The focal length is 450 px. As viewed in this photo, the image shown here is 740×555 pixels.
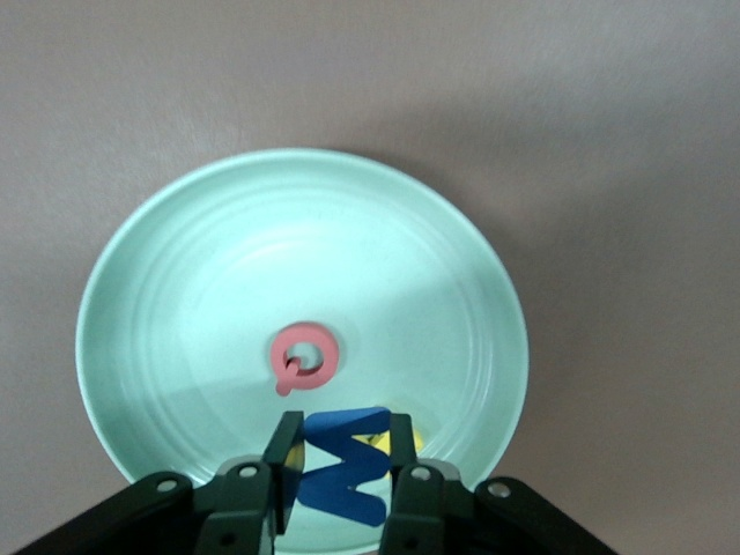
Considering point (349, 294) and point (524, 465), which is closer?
point (349, 294)

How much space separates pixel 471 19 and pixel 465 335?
14.1 cm

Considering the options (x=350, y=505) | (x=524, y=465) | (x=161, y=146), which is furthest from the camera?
(x=524, y=465)

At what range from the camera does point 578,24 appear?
0.19 metres

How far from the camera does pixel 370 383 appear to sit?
0.23 m

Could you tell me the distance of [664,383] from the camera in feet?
0.78

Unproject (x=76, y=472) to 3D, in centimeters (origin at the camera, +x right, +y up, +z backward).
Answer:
(-16.0, -10.3, -24.0)

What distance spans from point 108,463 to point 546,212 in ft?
0.86

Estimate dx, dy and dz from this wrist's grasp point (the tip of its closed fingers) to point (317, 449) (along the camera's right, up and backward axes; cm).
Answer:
(-1.1, 0.0, -0.2)

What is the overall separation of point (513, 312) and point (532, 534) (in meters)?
0.11

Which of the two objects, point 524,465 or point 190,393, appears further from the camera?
point 524,465

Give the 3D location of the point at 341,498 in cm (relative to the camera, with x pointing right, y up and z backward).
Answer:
(-1.1, -7.4, -15.3)

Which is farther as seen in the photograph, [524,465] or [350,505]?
[524,465]

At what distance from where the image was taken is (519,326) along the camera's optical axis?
0.19m

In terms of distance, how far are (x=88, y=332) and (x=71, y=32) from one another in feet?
0.41

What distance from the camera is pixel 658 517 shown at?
0.865ft

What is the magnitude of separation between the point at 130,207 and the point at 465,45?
0.17 meters

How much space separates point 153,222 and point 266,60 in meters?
0.08

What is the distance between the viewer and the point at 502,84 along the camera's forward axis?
7.70 inches

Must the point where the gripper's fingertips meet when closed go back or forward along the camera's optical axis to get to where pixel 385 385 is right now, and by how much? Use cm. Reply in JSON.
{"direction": "forward", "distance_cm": 6.4}

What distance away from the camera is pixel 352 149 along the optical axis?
201 mm

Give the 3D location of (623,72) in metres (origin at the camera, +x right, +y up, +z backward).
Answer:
(0.110, 0.093, -0.196)

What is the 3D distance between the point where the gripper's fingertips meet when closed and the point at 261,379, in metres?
0.08

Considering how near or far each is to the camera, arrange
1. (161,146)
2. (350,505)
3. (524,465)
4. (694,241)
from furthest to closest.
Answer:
(524,465) → (694,241) → (161,146) → (350,505)

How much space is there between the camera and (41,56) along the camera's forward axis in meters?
0.19

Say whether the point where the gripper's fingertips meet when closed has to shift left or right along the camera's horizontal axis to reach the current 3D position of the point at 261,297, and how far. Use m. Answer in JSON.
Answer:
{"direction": "left", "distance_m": 0.043}

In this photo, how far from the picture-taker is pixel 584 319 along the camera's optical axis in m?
0.23
